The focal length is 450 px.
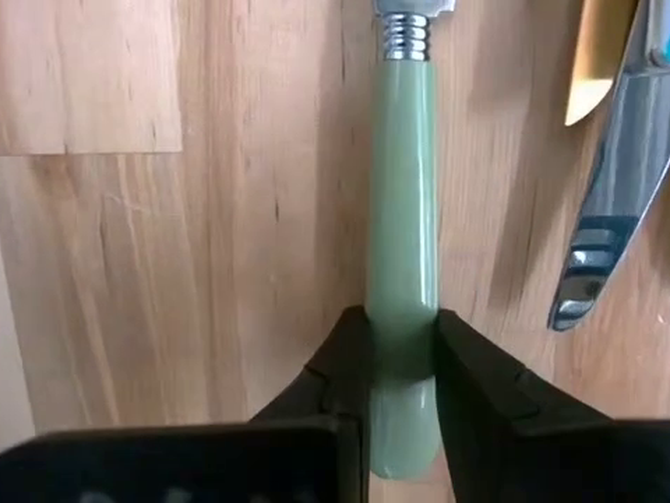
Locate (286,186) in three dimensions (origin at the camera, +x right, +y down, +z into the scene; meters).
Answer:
(-0.010, -0.013, 0.093)

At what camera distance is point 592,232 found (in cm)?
8.9

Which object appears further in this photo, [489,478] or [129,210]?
[129,210]

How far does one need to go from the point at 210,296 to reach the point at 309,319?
0.86 inches

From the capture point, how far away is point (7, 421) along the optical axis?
109 millimetres

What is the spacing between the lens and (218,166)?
9.3 cm

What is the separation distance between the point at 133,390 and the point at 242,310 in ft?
0.106

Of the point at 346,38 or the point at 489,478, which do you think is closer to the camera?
the point at 489,478

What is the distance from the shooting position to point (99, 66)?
3.50 inches

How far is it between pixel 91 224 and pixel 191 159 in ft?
0.083

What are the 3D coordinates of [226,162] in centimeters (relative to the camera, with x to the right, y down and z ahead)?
(-2.2, -1.8, 9.3)

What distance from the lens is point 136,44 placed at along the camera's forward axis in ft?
0.289

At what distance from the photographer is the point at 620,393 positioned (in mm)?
99

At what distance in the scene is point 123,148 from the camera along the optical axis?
92mm

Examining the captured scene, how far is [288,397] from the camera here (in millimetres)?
65

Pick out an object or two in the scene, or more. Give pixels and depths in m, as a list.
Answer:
- pale green handle (404, 197): 0.091 m
- silver knife (610, 183): 0.086 m
- silver collar (404, 35): 0.084 m

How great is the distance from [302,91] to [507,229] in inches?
1.99

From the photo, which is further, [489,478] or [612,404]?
[612,404]
